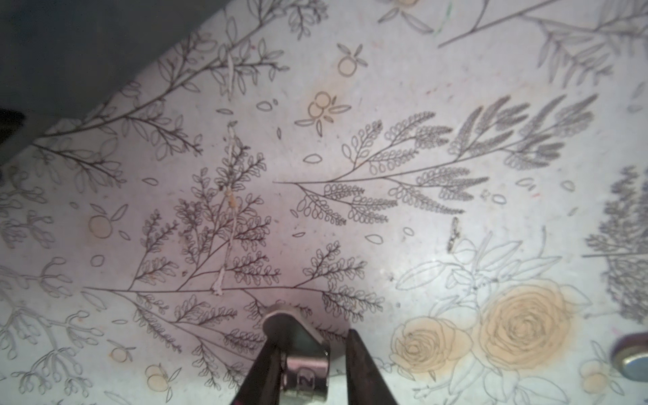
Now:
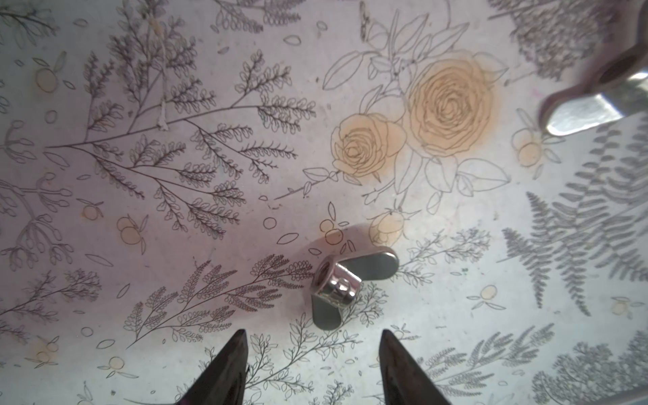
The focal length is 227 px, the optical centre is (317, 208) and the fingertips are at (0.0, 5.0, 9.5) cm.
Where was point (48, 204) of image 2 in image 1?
[74, 339]
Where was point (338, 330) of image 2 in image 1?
out of view
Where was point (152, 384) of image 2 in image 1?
out of view
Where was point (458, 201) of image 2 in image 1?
out of view
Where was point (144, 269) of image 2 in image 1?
out of view
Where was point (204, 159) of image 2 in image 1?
[254, 328]
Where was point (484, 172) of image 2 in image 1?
[544, 390]
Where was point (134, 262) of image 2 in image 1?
[154, 404]
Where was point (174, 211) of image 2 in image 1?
[211, 369]
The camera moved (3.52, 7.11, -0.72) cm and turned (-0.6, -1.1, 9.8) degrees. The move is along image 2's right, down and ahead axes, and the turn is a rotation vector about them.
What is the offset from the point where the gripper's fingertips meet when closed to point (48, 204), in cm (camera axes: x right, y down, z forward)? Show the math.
In image 1: (74, 339)
Lens distortion: small
Without the rotation = (74, 339) rotated by (0.6, 1.1, -9.8) degrees = (109, 371)
Disparity in y = 371 - 204 = 167 px
Pixels from centre = 371 - 208 = 163 px
Depth = (focal length · move down - pixels from centre · move ahead) / disparity = (227 · 7.11 - 163 · (-0.72)) / 167 = (1613.97 - (-117.36)) / 167 = 1731.33 / 167 = 10.4 cm
Right of the camera = (x - centre x) · depth / focal length = (48 - 317) · 10.4 / 227 = -12.3 cm
Down from the camera = (y - centre y) · depth / focal length = (204 - 208) · 10.4 / 227 = -0.2 cm
Offset = (right, down, depth) - fingertips = (-12.3, -0.2, 10.4) - (0.0, 5.0, 9.5) = (-12.3, -5.2, 0.9) cm
Between the fingers? no
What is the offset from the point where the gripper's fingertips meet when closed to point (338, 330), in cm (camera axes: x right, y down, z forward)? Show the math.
In image 1: out of view, so can't triangulate
Depth by eye ≈ 12.2 cm
Right of the camera ≈ 1.1 cm
Down from the camera ≈ 6.1 cm
Offset = (right, down, depth) - fingertips = (1.1, 6.1, 12.2) - (0.0, 5.0, 9.5) = (1.1, 1.1, 2.7) cm
Between the fingers? no
